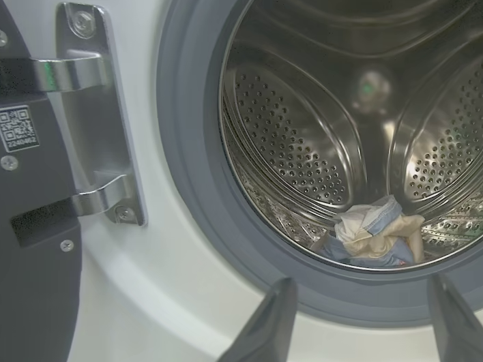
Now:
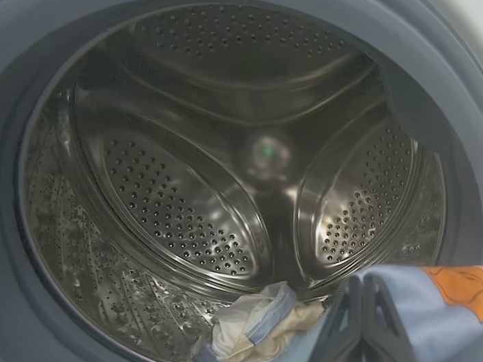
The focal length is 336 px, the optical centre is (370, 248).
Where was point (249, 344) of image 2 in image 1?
[368, 235]
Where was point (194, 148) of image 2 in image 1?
[309, 82]
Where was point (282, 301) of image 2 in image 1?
[392, 206]
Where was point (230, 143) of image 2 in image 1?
[340, 77]
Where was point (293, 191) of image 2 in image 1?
[390, 125]
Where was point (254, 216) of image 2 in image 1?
[355, 148]
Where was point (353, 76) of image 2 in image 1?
[457, 10]
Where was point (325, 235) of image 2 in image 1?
[414, 171]
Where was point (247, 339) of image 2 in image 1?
[366, 231]
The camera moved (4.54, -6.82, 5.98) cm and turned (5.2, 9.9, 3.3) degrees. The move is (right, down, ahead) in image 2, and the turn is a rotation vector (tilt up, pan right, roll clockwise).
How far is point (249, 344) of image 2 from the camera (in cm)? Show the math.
Same point in image 1: (368, 235)
Lens distortion: small
Without the rotation = (368, 235) rotated by (-5.2, -9.9, -3.3) degrees = (309, 267)
Parallax in y = 267 - 344 = -77 px
Pixels from centre = 267 - 248 = 19 px
Depth = (focal length * move down - pixels from centre * move ahead) / parallax = (336 * (-6.82) - 19 * 5.98) / (-77) = (-2291.52 - 113.62) / (-77) = -2405.14 / (-77) = 31.2 cm
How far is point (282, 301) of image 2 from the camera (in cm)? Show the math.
Same point in image 1: (392, 206)
Lens distortion: small
Without the rotation = (392, 206) rotated by (-5.2, -9.9, -3.3) degrees = (332, 237)
Parallax in y = 237 - 301 = -64 px
Pixels from centre = 237 - 248 = -11 px
Depth = (focal length * move down - pixels from centre * move ahead) / parallax = (336 * (-6.82) - (-11) * 5.98) / (-64) = (-2291.52 - (-65.78)) / (-64) = -2225.74 / (-64) = 34.8 cm
